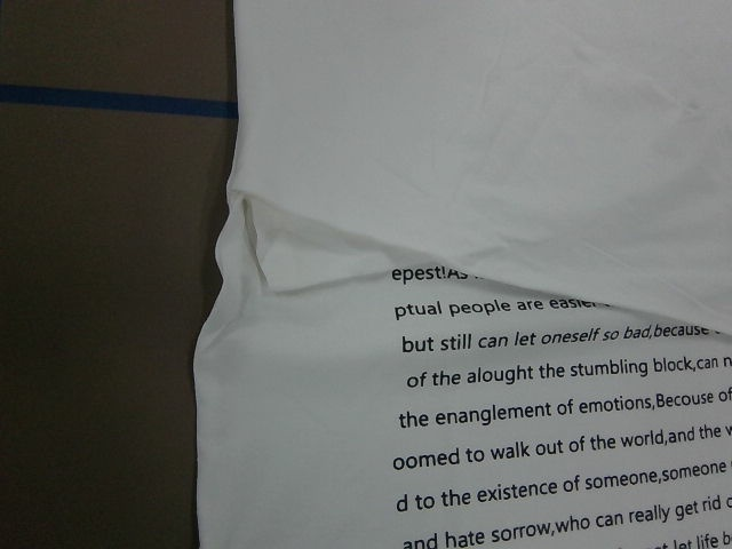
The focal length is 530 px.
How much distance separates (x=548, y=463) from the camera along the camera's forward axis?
0.317 meters

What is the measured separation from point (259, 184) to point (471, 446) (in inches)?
7.62

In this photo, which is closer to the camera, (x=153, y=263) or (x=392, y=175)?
(x=153, y=263)

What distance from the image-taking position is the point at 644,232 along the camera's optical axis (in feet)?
1.160

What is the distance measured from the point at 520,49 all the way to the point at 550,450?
10.11 inches

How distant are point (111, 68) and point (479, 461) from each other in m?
0.303

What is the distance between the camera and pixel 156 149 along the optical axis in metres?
0.291

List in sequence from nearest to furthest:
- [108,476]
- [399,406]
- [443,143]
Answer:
[108,476]
[399,406]
[443,143]

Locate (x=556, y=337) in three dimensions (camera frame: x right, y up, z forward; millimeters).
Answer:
(117, -37, 327)

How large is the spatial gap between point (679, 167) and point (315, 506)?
12.82 inches

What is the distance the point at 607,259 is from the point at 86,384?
31.5cm

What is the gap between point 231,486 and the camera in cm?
27.6

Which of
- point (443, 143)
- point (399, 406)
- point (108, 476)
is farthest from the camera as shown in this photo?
point (443, 143)

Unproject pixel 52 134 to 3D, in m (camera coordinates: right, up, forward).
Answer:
(-0.166, 0.076, 0.280)

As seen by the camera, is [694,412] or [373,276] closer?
[373,276]

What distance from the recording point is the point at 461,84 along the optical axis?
33.9 centimetres

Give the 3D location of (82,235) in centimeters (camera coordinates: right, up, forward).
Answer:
(-14.8, 2.2, 27.7)

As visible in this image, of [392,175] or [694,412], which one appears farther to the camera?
[694,412]

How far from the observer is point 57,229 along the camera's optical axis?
27.5cm

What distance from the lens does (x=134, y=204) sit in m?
0.285

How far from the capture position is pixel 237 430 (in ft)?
0.922

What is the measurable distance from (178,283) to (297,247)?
6.7 centimetres

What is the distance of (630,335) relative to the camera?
34.1 cm
